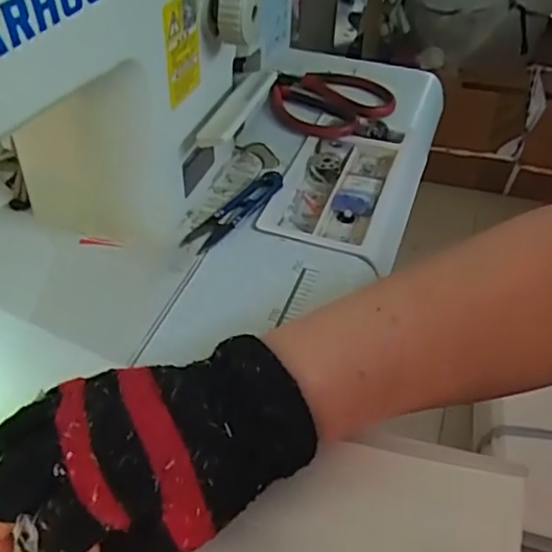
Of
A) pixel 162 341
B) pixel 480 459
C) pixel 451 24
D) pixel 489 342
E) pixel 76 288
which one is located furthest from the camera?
pixel 451 24

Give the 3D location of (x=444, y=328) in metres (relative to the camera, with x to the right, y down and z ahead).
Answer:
(0.082, 0.026, 0.321)

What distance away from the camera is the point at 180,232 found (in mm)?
458

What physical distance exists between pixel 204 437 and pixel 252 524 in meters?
0.056

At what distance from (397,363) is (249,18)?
0.255 m

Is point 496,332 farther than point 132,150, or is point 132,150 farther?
point 132,150

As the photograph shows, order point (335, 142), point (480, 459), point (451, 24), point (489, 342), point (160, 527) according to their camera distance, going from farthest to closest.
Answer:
1. point (451, 24)
2. point (335, 142)
3. point (489, 342)
4. point (480, 459)
5. point (160, 527)

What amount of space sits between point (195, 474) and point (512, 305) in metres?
0.184

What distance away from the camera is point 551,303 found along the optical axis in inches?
13.11

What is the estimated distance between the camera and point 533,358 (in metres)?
0.337

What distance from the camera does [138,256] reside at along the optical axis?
45.0 cm

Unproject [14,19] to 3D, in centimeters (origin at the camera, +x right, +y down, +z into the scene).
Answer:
(-11.1, -10.8, 26.7)

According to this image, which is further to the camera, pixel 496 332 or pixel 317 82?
pixel 317 82

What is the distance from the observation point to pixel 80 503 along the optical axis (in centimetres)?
24.4

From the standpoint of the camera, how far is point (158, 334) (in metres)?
0.393

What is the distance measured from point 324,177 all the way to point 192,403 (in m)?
0.310

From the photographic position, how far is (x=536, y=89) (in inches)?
71.45

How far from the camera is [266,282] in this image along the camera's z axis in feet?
1.420

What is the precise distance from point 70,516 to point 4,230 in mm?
281

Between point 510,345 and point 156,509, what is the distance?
197 millimetres

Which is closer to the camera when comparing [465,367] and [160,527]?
[160,527]

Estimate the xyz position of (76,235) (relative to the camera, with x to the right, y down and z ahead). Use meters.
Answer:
(-0.145, -0.029, 0.457)

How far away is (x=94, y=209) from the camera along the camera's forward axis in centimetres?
44.1
